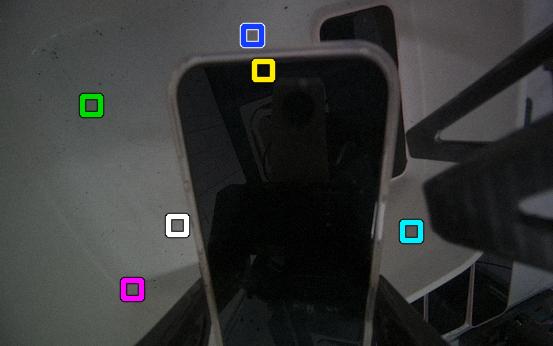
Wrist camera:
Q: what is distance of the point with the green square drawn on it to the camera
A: 144 millimeters
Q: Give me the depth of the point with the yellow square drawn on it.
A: 65 millimeters
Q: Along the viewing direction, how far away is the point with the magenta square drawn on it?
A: 182 millimeters
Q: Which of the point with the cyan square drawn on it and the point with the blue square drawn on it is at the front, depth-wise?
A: The point with the blue square drawn on it
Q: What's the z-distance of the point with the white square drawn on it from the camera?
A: 180 millimeters
